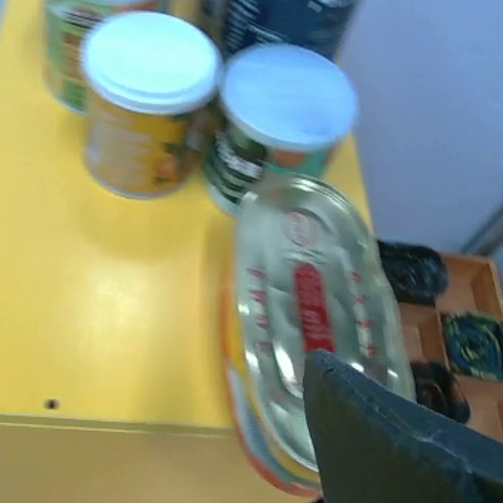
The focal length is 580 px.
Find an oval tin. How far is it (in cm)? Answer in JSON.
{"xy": [312, 288], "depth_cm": 25.7}
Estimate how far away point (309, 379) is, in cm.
14.5
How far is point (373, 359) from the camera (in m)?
0.24
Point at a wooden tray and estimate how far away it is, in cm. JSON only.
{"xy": [500, 407], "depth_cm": 65.4}
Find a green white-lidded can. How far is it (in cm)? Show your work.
Location: (285, 100)
Endpoints: (218, 119), (334, 145)
Size in the image = sqrt((334 - 218)^2 + (145 - 119)^2) = 119 px
True size ≈ 5.7 cm
Distance from the camera = focal length * true size / size in the image = 580 * 5.7 / 119 = 27.8 cm
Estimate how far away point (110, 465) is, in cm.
31.5
